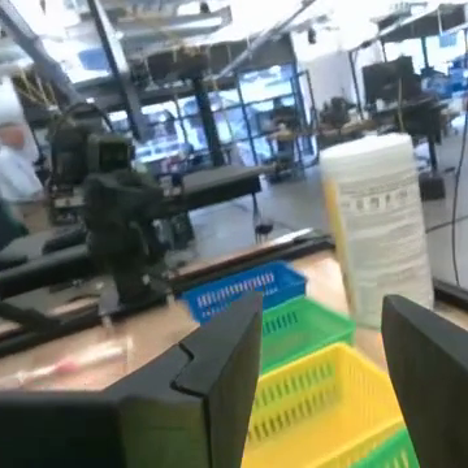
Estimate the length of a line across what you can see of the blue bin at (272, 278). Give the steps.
Physical span ~ 16.7 cm
Edges: (191, 311), (302, 274)
Span in the image = sqrt((302 - 191)**2 + (311 - 274)**2) = 117 px
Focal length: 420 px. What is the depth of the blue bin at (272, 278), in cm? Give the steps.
Depth = focal length * physical span / span in the image = 420 * 16.7 / 117 = 59.9 cm
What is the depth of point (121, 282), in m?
0.706
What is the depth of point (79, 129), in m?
0.575
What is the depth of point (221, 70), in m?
5.172
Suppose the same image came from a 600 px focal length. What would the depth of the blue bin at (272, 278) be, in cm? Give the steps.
Depth = focal length * physical span / span in the image = 600 * 16.7 / 117 = 85.6 cm
